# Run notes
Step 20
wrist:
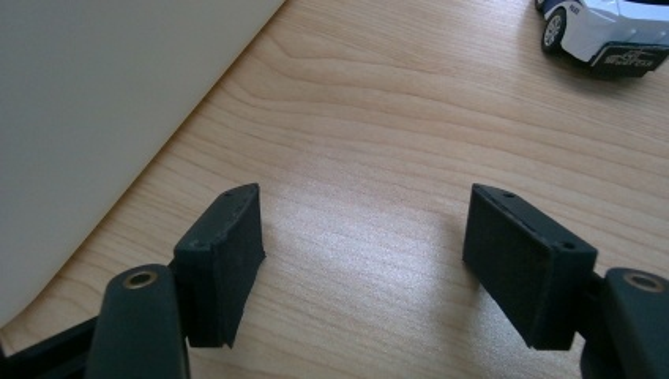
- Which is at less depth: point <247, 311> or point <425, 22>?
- point <247, 311>
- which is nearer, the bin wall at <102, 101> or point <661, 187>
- the bin wall at <102, 101>
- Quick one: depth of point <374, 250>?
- ~106 mm
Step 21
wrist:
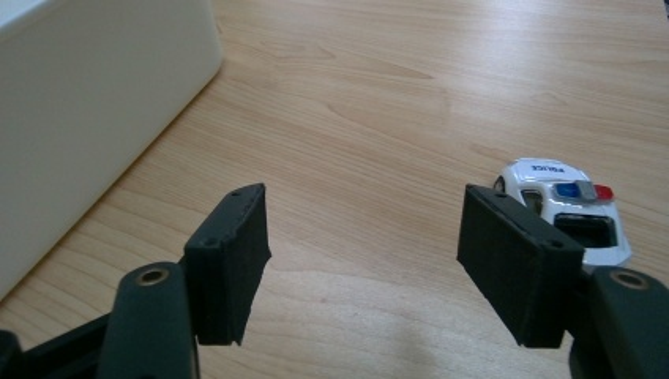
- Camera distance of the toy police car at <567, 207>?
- ~133 mm
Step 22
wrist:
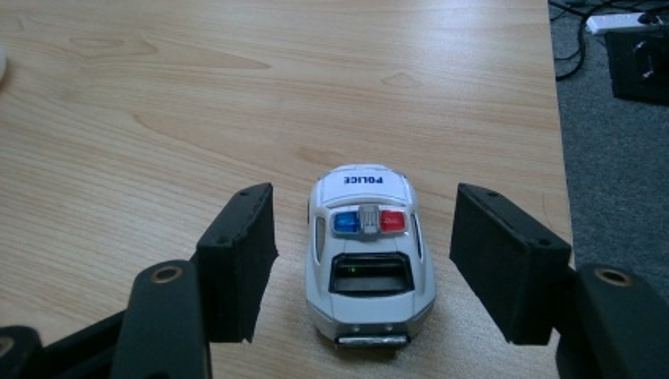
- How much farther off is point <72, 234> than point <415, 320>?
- ~46 mm
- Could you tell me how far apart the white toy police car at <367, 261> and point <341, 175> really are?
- ~40 mm
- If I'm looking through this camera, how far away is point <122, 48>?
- ~206 mm
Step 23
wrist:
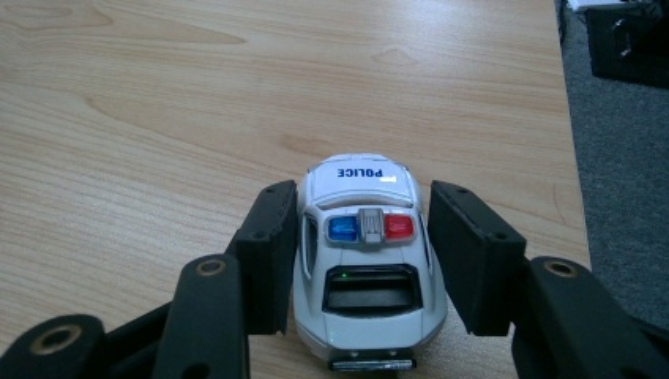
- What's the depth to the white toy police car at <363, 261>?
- ~74 mm
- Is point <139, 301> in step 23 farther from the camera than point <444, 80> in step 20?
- nope
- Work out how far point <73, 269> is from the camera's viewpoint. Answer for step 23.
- ~115 mm
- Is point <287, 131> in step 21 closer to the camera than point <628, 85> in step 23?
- yep
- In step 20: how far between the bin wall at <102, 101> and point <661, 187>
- ~177 mm
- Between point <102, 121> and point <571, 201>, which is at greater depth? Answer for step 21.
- point <102, 121>
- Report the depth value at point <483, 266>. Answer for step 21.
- ~89 mm
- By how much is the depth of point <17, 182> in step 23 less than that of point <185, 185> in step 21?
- 57 mm
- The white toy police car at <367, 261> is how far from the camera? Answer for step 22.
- ~99 mm
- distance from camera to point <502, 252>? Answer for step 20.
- ~76 mm
